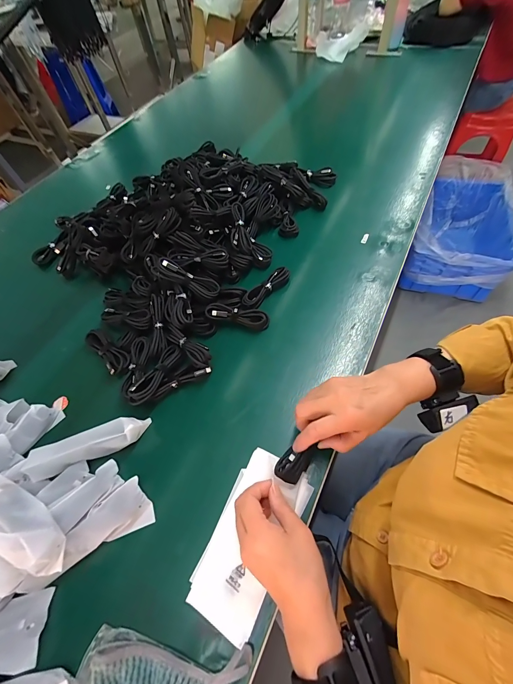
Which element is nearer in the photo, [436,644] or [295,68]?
[436,644]

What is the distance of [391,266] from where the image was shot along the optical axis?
1.770 feet

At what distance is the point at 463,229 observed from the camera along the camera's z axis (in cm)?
160.1

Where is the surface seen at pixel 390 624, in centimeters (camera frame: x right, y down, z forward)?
(12.9, 27.2, 27.6)

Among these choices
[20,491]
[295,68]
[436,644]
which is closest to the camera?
[436,644]

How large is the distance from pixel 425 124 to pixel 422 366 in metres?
1.502

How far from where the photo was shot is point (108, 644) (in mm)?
293

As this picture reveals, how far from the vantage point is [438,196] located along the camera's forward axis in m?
1.504

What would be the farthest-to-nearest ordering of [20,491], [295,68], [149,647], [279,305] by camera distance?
[295,68] > [279,305] > [20,491] > [149,647]

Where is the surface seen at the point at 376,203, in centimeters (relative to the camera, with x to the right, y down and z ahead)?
(26.8, -31.0, 63.8)

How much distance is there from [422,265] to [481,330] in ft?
3.491

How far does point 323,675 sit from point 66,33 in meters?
2.196

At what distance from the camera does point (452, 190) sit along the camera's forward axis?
1484mm

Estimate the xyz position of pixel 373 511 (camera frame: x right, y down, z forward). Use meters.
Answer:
(0.141, 0.203, 0.343)

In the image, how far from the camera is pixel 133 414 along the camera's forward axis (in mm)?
432

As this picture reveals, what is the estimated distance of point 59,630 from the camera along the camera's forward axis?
1.025ft

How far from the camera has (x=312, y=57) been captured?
42.46 inches

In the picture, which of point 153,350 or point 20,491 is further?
point 153,350

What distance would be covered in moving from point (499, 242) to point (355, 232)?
1220mm

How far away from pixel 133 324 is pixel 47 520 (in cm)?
29.0

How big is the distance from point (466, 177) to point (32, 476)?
207.1cm

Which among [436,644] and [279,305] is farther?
[279,305]

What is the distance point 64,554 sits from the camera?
331mm
